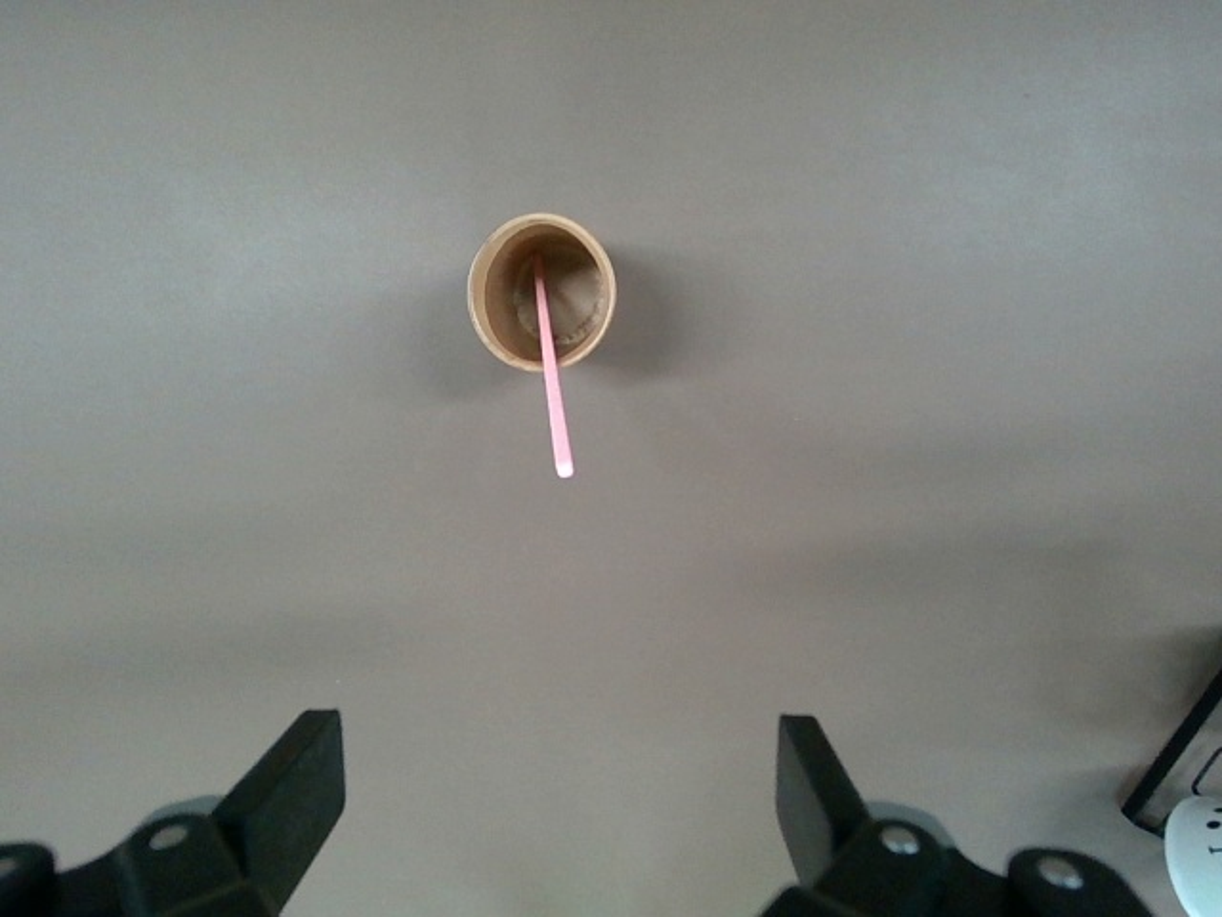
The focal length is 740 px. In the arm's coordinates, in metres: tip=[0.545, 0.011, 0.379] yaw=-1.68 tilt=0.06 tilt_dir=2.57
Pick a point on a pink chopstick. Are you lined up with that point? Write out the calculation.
Pink chopstick: at (562, 449)
Spot straight below the gripper: (609, 454)
Offset right in the picture ≈ -0.018 m
Offset up in the picture ≈ 0.033 m
Picture right, in the arm's axes = (cos(yaw), sin(yaw)) = (cos(-1.68), sin(-1.68)) = (-0.109, -0.994)
Picture up, in the arm's axes = (-sin(yaw), cos(yaw)) = (0.994, -0.109)
Move = offset right · picture right + offset up · picture up = -0.018 · (-0.109, -0.994) + 0.033 · (0.994, -0.109) = (0.035, 0.014) m
Goal = tip + move = (0.545, 0.011) + (0.035, 0.014) = (0.580, 0.025) m
Distance to move = √(0.035² + 0.014²) = 0.038 m
Lined up (within 0.02 m)? 0.038 ≥ 0.02, so no
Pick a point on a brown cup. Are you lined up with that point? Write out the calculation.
Brown cup: at (579, 276)
Spot straight below the gripper: (609, 454)
Offset right in the picture ≈ -0.019 m
Offset up in the picture ≈ 0.127 m
Picture right, in the arm's axes = (cos(yaw), sin(yaw)) = (cos(-1.68), sin(-1.68)) = (-0.109, -0.994)
Picture up, in the arm's axes = (-sin(yaw), cos(yaw)) = (0.994, -0.109)
Move = offset right · picture right + offset up · picture up = -0.019 · (-0.109, -0.994) + 0.127 · (0.994, -0.109) = (0.128, 0.005) m
Goal = tip + move = (0.545, 0.011) + (0.128, 0.005) = (0.673, 0.016) m
Distance to move = √(0.128² + 0.005²) = 0.128 m
Lined up (within 0.02 m)? 0.128 ≥ 0.02, so no
